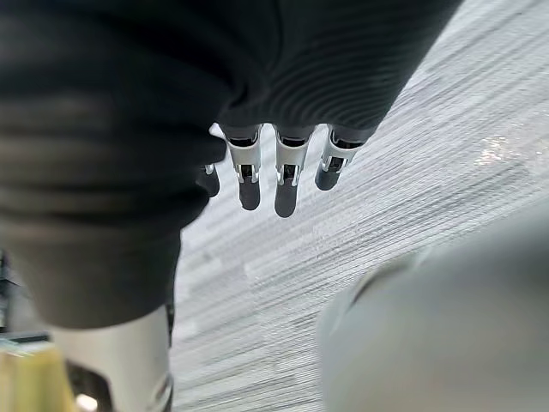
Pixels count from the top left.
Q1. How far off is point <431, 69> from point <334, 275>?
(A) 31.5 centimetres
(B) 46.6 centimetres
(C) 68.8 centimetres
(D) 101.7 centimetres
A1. B

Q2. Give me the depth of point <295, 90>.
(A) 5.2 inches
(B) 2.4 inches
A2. B

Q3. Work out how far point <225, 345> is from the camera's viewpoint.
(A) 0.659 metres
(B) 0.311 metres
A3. A

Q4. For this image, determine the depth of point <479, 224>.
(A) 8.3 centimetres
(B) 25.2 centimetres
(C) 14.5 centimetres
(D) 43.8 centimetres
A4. D

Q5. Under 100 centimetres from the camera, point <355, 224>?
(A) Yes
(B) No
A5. A

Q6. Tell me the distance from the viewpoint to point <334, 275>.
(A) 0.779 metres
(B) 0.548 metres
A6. B

